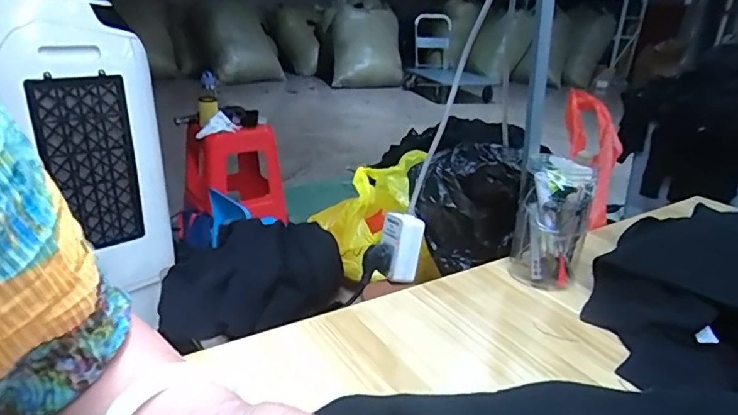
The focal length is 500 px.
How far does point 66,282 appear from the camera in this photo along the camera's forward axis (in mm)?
221

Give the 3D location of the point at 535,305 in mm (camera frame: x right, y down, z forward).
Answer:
(194, 115, 591)

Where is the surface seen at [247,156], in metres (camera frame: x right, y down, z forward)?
(-0.597, -0.252, 2.480)

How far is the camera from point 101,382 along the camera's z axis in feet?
0.855

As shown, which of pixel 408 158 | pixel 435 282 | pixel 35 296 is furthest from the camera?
pixel 408 158

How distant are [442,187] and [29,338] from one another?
1.734 ft

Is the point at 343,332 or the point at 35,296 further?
the point at 343,332

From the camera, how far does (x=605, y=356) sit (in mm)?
506

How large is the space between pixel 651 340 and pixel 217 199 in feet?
4.736

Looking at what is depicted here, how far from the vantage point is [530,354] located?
0.509 meters

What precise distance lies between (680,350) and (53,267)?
0.544 meters

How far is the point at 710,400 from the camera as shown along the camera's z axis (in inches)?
14.01

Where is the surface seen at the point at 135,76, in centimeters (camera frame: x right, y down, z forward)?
(-51.4, -28.8, 111.0)

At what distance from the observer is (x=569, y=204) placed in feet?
1.976

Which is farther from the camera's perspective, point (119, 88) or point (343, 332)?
point (119, 88)

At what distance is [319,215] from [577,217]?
23.79 inches

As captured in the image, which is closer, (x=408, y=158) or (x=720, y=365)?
(x=720, y=365)

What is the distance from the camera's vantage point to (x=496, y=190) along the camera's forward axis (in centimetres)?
70.8

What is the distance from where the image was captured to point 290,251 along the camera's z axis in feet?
2.754

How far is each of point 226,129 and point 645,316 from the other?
1864mm

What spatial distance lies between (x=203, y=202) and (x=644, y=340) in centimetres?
190.7

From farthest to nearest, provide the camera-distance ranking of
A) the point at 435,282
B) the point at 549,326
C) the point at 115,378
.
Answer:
the point at 435,282
the point at 549,326
the point at 115,378

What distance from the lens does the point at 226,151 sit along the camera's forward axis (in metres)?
2.090
